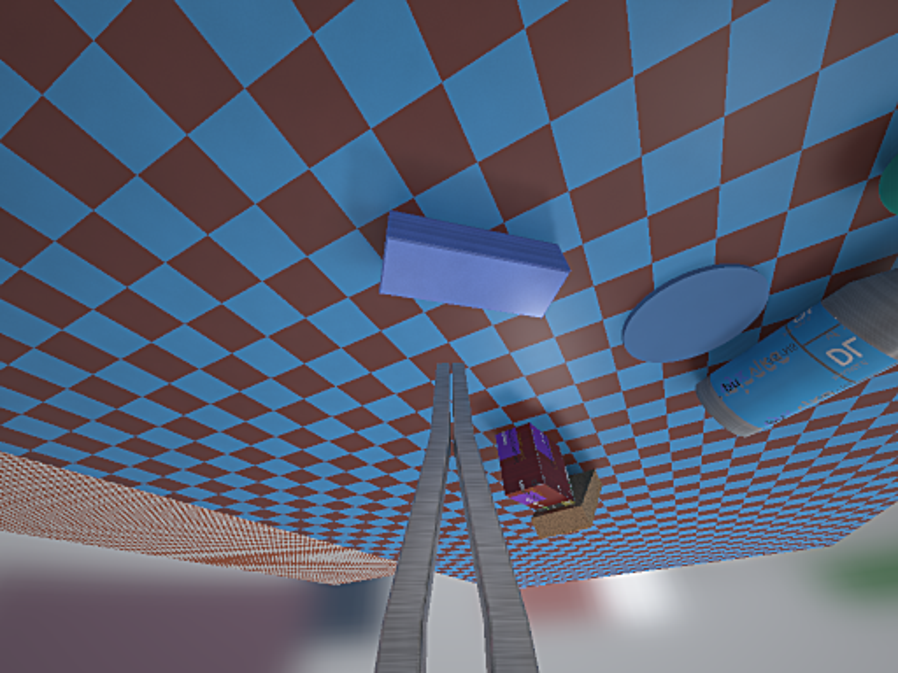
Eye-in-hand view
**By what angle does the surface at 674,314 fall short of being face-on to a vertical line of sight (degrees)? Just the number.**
0

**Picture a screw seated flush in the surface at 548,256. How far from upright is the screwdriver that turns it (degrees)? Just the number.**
90

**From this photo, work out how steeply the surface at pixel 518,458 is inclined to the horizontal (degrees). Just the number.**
90

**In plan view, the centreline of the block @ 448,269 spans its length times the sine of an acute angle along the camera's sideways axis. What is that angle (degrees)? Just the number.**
73

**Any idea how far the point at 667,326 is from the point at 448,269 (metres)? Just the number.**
0.178

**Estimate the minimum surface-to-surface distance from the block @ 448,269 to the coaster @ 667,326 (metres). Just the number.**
0.077

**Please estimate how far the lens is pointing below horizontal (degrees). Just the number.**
43

